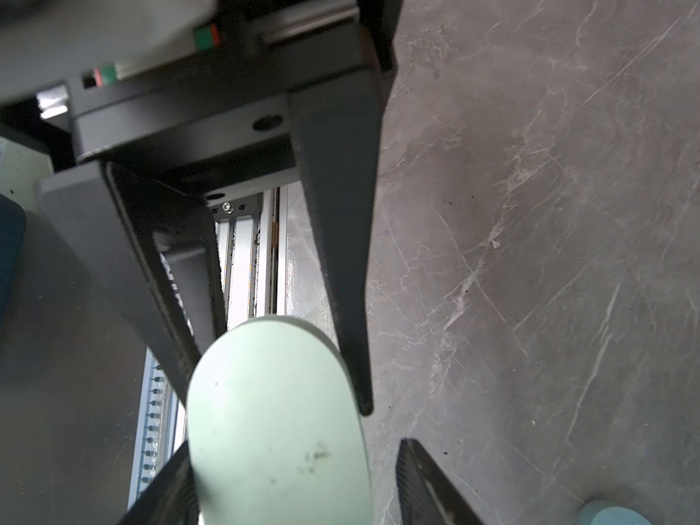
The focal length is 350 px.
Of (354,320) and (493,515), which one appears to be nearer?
(354,320)

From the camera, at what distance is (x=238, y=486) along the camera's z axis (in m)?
0.074

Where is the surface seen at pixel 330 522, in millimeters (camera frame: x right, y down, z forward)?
(-5, 51, 75)

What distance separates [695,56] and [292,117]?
1.503 ft

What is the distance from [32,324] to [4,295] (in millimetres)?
61

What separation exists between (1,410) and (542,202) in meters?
0.607

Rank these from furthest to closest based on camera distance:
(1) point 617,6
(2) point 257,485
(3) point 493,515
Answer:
(1) point 617,6 > (3) point 493,515 > (2) point 257,485

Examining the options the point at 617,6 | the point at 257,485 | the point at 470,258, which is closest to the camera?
the point at 257,485

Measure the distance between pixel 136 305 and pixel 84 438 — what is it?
14.70 inches

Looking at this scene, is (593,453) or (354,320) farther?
(593,453)

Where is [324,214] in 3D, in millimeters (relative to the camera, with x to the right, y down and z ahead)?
(-6, -10, 79)

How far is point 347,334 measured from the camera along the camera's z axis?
0.294ft

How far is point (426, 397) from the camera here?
1.008 feet

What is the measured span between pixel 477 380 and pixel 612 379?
3.65 inches

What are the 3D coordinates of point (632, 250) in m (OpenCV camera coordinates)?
(0.224, -0.010, 0.322)

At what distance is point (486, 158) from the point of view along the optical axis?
0.364 meters

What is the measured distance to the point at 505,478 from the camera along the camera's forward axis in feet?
0.934

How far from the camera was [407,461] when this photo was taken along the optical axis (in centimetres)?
9.0

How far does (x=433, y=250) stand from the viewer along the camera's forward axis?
0.344m

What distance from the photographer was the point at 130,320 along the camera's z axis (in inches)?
3.28

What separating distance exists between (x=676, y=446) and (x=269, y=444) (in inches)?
12.76

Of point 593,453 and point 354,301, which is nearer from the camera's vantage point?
point 354,301

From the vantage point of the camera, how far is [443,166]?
0.369 meters
